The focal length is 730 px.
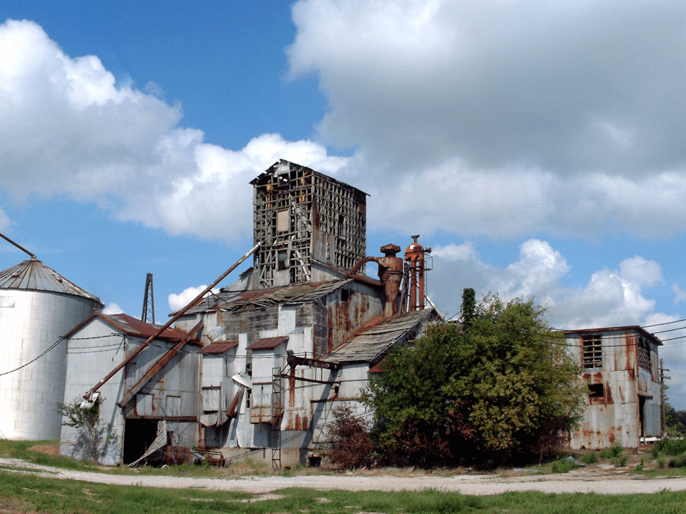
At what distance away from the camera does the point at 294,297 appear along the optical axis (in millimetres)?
46370

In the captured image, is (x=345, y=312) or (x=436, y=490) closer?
(x=436, y=490)

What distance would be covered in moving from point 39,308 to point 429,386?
29171mm

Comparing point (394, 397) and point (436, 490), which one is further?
point (394, 397)

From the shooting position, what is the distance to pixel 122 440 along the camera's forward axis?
4103 centimetres

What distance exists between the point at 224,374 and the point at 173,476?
11.4 m

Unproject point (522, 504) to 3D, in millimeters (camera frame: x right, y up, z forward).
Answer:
(5143, -7094, 20849)

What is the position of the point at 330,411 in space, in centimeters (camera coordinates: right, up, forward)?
(-69, -887, 4171)

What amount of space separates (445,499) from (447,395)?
1515cm

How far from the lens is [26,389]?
161 feet

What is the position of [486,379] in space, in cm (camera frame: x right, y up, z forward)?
(697, -593, 3528)

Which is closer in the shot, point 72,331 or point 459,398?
point 459,398

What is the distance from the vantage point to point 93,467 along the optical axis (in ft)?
124

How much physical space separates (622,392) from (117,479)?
87.4 feet

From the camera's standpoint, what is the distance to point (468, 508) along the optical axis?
2061 cm

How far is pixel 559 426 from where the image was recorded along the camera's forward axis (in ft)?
120

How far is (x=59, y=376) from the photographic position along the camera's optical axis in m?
50.3

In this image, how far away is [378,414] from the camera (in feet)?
127

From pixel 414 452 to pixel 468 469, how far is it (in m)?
3.22

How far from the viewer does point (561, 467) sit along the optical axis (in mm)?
32378

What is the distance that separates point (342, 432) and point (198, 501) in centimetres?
1757

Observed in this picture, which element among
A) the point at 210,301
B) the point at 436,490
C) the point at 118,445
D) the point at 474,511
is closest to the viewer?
the point at 474,511

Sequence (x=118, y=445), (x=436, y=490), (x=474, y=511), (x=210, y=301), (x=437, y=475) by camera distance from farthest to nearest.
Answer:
(x=210, y=301)
(x=118, y=445)
(x=437, y=475)
(x=436, y=490)
(x=474, y=511)
